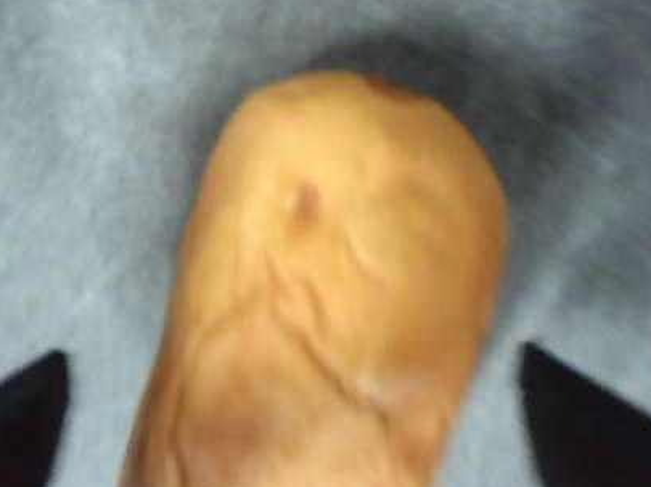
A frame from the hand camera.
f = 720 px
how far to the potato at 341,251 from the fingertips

Around 3.7 cm to the potato at 341,251.

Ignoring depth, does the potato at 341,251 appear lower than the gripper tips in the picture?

No.

